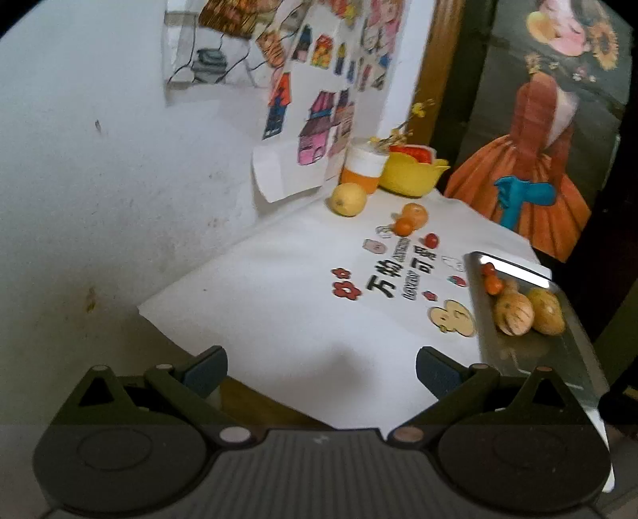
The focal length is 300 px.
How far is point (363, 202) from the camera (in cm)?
46.2
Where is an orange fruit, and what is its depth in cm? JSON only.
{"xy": [413, 211], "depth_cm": 47.8}
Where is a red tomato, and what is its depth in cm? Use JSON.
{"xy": [430, 240], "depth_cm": 44.3}
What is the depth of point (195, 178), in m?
0.233
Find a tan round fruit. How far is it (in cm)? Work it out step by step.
Position in the image: (349, 199)
Endpoints: (333, 190), (363, 207)
Span in the image = √((363 - 333)² + (207 - 190)²) = 34 px
True span ≈ 5.5 cm
Distance = focal length × true span / span in the image = 300 × 5.5 / 34 = 48.5 cm
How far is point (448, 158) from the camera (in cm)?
90.5
